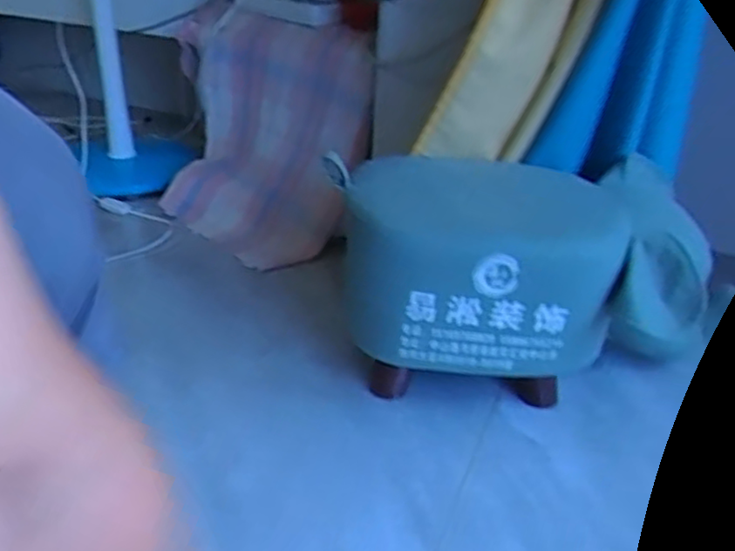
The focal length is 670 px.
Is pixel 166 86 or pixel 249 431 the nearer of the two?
pixel 249 431

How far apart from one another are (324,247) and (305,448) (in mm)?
382

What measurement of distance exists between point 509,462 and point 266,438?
0.843ft

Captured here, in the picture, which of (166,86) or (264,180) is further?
(166,86)

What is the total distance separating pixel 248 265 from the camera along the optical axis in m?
1.05

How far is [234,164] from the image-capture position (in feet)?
3.86

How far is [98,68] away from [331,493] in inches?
40.29

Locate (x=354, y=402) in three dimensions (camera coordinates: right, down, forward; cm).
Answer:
(-1.5, 14.6, 77.3)

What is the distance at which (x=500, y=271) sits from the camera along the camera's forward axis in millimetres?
648

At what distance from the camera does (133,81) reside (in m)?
1.51

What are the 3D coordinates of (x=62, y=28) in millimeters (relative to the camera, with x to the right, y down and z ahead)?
(-576, -467, 1266)

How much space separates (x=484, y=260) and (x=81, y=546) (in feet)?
1.54

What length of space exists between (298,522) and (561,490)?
0.26 meters

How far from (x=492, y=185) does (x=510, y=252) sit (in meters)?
0.13

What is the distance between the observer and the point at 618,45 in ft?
2.59

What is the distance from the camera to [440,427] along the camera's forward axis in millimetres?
744

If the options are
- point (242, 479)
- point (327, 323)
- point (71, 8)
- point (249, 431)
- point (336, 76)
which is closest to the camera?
point (242, 479)

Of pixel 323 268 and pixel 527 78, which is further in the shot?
pixel 323 268

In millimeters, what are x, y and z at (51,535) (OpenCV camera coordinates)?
(-109, 90, 231)

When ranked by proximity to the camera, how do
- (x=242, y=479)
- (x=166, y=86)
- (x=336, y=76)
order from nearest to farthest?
(x=242, y=479) → (x=336, y=76) → (x=166, y=86)

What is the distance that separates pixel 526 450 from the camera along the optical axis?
712 millimetres

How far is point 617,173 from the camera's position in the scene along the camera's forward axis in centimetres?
81.4

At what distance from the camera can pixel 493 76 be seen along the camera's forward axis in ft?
2.53
